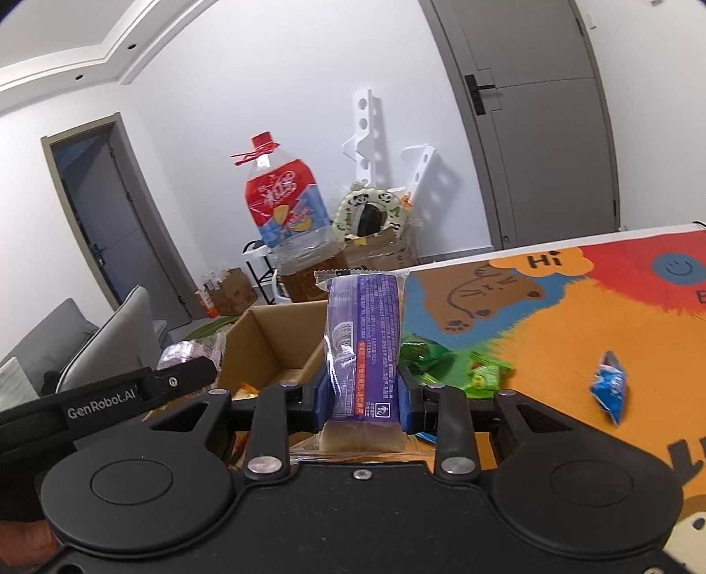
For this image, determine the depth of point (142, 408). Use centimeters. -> 11.5 cm.
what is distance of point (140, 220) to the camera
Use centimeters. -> 227.3 cm.
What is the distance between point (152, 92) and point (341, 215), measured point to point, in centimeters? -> 199.0 cm.
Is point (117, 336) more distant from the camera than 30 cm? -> Yes.
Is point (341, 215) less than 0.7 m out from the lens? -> No.
